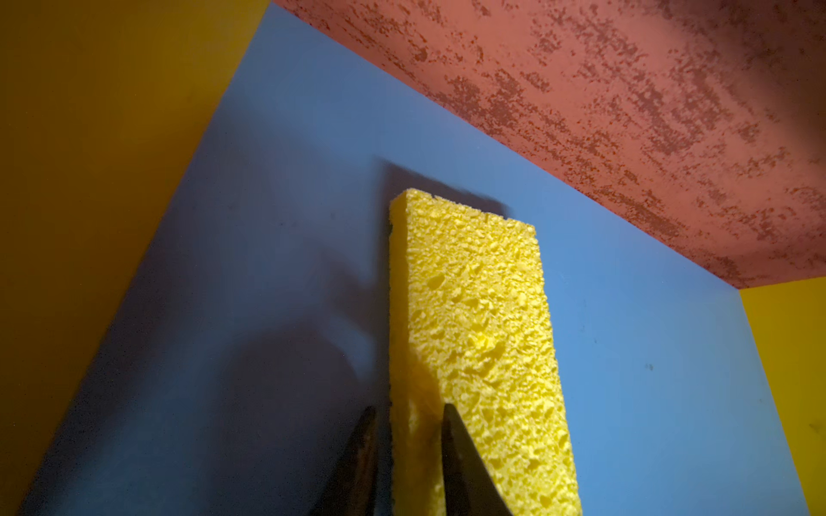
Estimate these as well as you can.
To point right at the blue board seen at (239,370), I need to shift 5.1cm left and 2.0cm up.
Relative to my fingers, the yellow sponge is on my right.
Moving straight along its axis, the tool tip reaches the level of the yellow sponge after 2.0cm.
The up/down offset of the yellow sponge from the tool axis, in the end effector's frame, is 1.3cm up.
